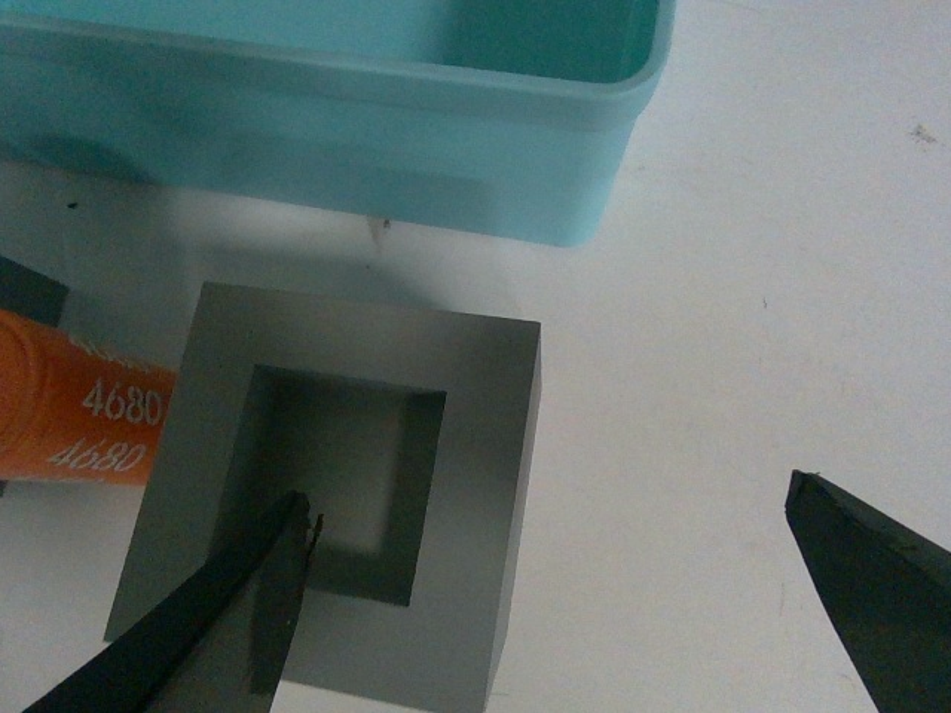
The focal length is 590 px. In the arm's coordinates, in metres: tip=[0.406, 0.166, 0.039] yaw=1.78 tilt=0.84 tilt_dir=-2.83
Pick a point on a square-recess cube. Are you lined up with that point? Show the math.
Square-recess cube: at (468, 476)
Going straight down, the gripper lands at: (528, 512)
Gap right in the picture ≈ -0.014 m
Gap up in the picture ≈ 0.008 m
Picture right, in the arm's axes = (cos(yaw), sin(yaw)) = (cos(1.78), sin(1.78)) = (-0.208, 0.978)
Picture up, in the arm's axes = (-sin(yaw), cos(yaw)) = (-0.978, -0.208)
Move = gap right · picture right + gap up · picture up = -0.014 · (-0.208, 0.978) + 0.008 · (-0.978, -0.208) = (-0.005, -0.015) m
Goal = tip + move = (0.406, 0.166) + (-0.005, -0.015) = (0.401, 0.151) m
Length of the move = √((-0.005)² + (-0.015)²) = 0.016 m
Lined up (within 0.02 m)? 0.016 < 0.02, so yes
